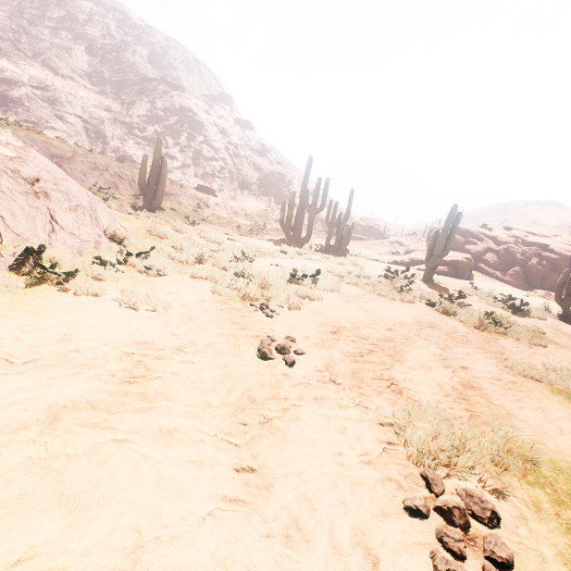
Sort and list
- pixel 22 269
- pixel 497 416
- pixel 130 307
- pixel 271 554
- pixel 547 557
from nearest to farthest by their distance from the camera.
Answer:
pixel 271 554 < pixel 547 557 < pixel 497 416 < pixel 130 307 < pixel 22 269

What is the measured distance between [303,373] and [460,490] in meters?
1.64

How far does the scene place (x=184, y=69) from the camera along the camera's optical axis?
232 ft

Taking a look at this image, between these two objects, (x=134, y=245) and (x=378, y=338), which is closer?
(x=378, y=338)

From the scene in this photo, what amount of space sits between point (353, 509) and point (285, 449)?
0.59 m

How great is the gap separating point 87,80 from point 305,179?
57.7 metres

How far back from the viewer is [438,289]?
487 inches

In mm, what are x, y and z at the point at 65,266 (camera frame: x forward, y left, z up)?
(5119, 3816, 334)

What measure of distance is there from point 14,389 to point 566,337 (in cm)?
1138

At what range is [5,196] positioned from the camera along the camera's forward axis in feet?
15.8

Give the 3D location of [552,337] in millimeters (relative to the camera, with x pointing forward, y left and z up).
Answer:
(7765, -6974, -1360)

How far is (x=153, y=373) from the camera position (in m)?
2.68

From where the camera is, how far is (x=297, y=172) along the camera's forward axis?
58.1 m

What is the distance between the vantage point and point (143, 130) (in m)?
45.7

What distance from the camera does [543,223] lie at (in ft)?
213

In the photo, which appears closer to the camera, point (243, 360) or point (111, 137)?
point (243, 360)

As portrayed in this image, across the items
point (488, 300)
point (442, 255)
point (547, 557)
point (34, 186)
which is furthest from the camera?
point (442, 255)

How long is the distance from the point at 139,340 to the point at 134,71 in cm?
7634

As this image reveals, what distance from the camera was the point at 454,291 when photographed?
1295 cm

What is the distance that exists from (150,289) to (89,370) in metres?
2.61

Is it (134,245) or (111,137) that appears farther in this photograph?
(111,137)

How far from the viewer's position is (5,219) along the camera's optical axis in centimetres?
458

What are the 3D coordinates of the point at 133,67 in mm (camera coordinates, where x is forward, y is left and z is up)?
(60270, 30746, 44238)
